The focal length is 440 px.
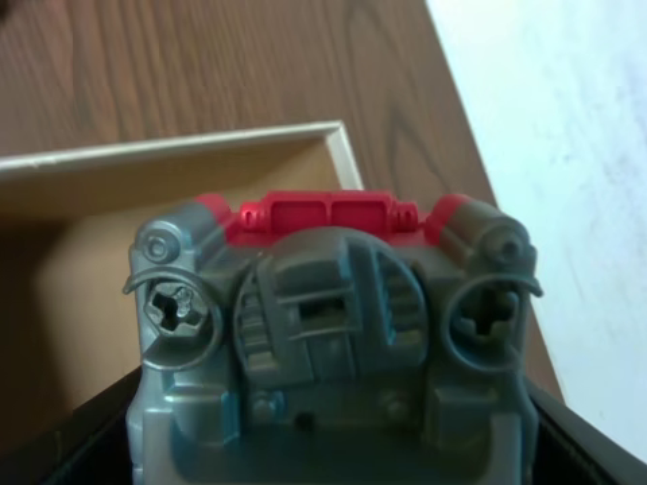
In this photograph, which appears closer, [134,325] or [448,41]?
[134,325]

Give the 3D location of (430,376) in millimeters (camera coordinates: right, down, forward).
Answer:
(16, 20, 65)

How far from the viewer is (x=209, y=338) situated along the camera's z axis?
0.06 meters

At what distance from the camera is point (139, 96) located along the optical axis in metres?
0.26

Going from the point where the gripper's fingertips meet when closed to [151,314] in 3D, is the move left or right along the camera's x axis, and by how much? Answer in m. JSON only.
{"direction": "left", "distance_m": 0.025}

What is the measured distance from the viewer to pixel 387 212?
0.08 m

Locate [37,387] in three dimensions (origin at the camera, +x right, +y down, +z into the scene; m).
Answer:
(-0.136, 0.069, 0.208)

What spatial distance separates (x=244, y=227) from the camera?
0.08 metres

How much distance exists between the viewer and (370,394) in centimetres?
6.5

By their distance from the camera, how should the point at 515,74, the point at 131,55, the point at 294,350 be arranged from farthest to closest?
1. the point at 515,74
2. the point at 131,55
3. the point at 294,350

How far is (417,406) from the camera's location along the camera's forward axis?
6.6cm

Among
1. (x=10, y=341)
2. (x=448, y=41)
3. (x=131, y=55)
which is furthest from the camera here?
(x=448, y=41)

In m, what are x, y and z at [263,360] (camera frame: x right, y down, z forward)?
(-0.009, 0.017, 0.063)

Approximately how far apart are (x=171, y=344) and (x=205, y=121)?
0.24 meters

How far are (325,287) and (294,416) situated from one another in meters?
0.02

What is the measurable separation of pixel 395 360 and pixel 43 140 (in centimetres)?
23.7

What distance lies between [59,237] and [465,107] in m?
0.37

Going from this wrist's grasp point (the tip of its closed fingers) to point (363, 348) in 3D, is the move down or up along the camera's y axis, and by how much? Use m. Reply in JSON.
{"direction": "up", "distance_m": 0.019}

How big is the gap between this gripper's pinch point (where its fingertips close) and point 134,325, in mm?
174

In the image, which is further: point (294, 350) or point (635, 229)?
point (635, 229)

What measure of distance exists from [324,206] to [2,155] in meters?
0.21

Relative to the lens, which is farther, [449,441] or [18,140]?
[18,140]

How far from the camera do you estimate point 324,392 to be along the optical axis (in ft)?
0.21

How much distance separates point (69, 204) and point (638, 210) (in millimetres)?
392

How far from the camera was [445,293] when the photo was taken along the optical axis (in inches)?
2.48

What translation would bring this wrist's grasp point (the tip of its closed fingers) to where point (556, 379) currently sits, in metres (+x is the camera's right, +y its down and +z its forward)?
(0.236, 0.105, 0.346)

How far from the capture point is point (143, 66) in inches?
10.36
